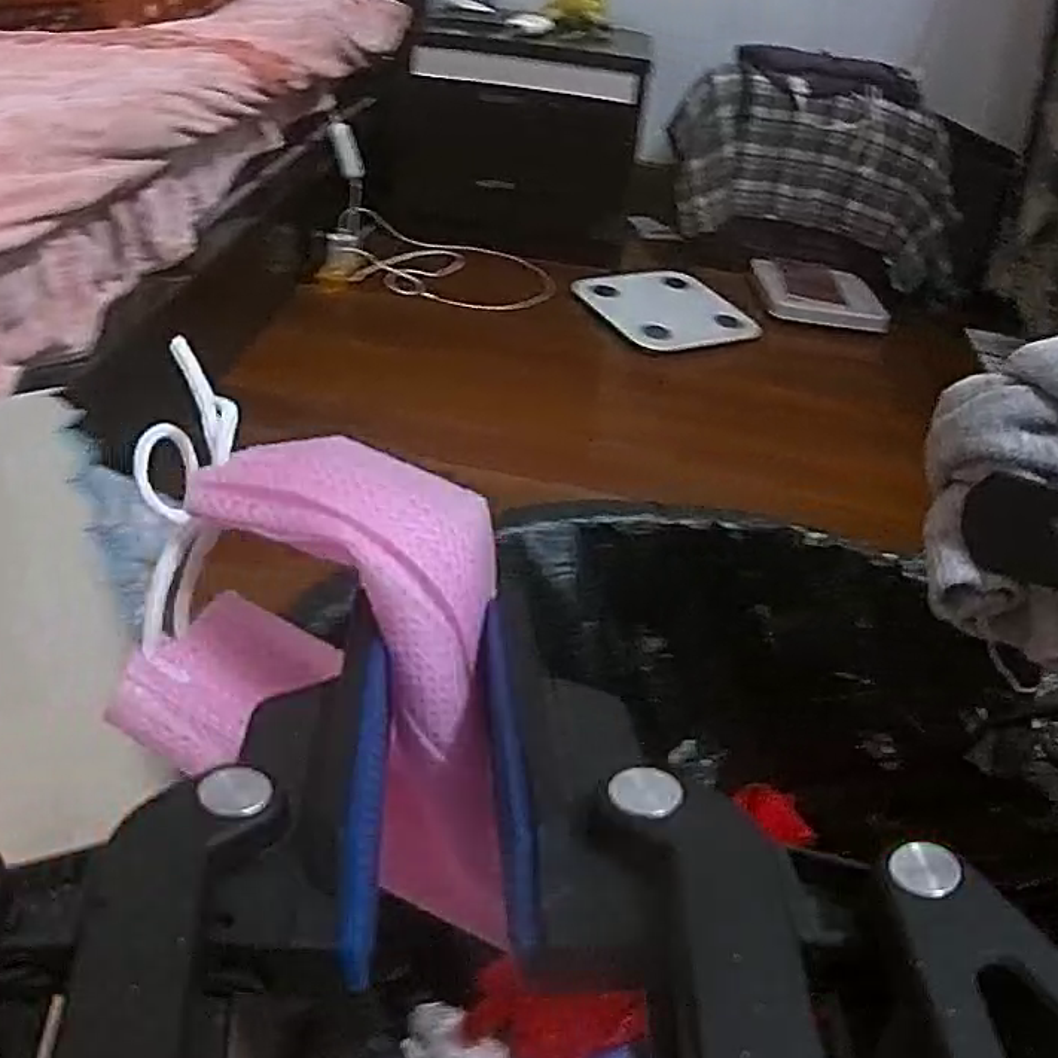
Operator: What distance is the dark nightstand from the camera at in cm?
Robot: 183 centimetres
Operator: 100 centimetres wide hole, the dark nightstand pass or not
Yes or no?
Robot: yes
